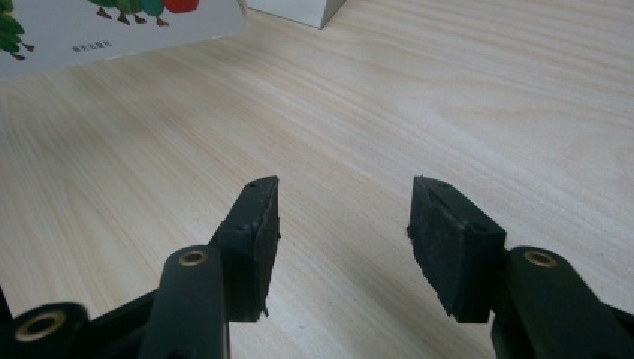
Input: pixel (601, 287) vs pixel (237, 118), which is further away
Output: pixel (237, 118)
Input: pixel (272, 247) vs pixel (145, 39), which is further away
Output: pixel (145, 39)
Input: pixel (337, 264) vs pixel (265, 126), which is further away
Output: pixel (265, 126)
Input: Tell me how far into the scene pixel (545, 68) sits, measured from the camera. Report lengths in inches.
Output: 6.5 inches
